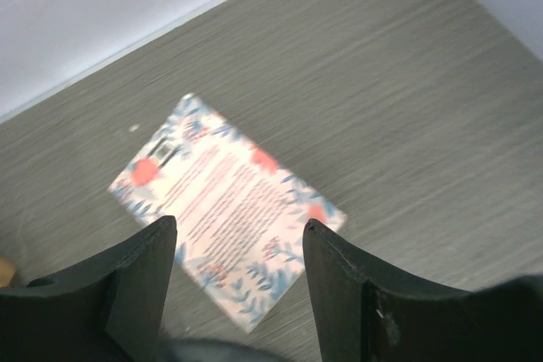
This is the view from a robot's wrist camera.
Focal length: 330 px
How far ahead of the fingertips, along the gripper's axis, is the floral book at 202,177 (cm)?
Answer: 12.1 centimeters
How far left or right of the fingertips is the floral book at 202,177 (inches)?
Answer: 1.4 inches left
